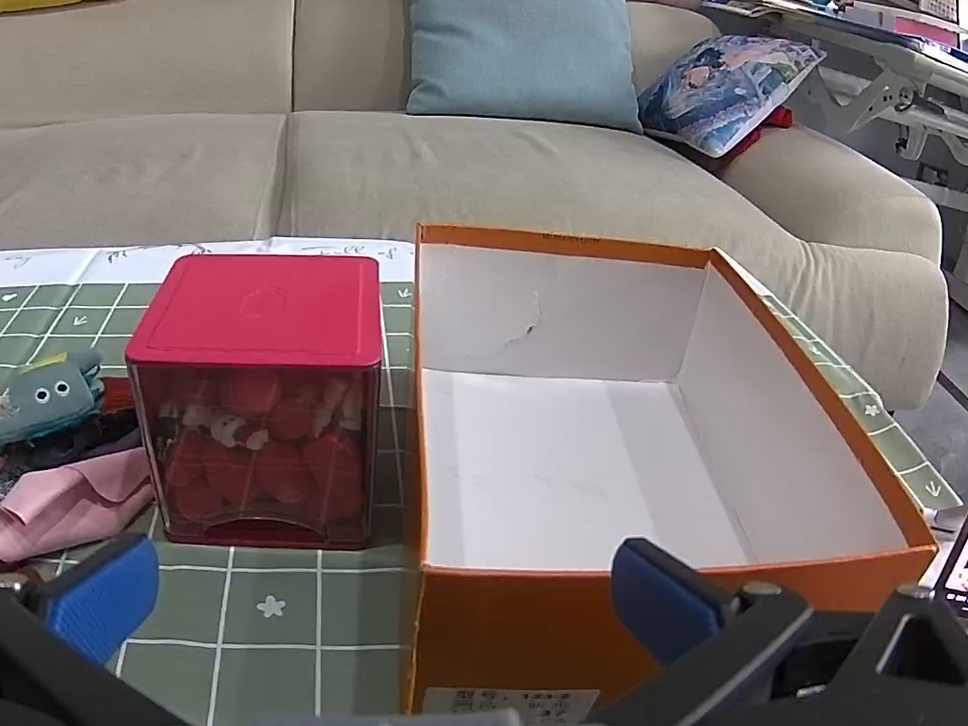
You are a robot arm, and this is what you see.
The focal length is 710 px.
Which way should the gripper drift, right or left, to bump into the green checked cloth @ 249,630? Left.
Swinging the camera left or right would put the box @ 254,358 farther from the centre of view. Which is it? Right.
